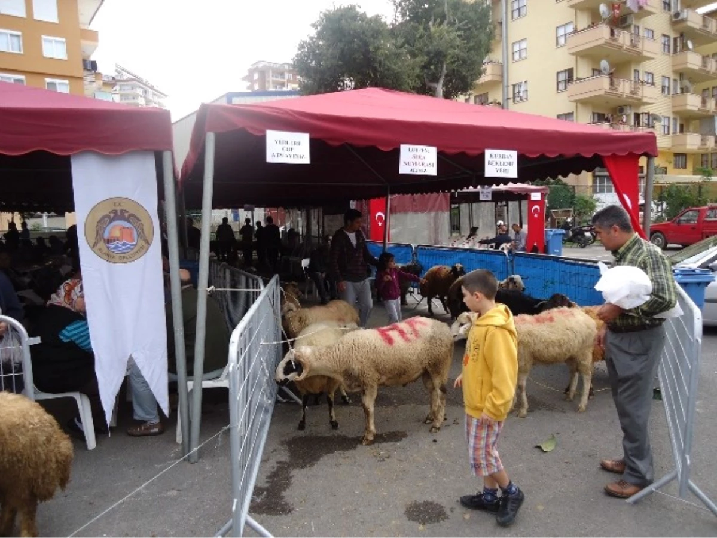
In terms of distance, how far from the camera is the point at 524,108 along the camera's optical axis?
3862cm

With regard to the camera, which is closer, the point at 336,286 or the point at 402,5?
the point at 336,286

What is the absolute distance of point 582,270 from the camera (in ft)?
23.7

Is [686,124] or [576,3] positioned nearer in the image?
[576,3]

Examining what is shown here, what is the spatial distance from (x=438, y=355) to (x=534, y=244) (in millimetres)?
13396

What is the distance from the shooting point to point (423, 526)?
3.32 metres

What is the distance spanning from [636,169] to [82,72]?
132 feet

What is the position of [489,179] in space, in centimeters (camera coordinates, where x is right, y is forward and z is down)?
(229, 898, -156)

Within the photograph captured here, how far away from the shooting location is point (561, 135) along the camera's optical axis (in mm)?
5167

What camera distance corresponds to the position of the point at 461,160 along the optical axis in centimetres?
801

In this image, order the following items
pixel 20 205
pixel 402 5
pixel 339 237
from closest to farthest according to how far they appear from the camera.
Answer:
pixel 339 237 < pixel 20 205 < pixel 402 5

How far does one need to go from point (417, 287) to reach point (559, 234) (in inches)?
382

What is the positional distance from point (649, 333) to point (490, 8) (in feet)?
88.9

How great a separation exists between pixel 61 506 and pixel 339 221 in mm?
12581

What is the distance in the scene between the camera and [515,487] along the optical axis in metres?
3.34

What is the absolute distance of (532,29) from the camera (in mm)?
37400

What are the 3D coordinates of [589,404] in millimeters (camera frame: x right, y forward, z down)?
(2402, 5327, 1403)

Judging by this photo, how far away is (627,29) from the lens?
35147 mm

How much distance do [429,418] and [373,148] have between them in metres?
4.35

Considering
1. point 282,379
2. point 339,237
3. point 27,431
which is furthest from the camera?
point 339,237

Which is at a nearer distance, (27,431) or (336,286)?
(27,431)

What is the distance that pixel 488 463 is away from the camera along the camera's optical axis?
3.19 metres

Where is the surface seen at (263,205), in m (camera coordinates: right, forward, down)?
(-3.10, 16.75, -2.07)
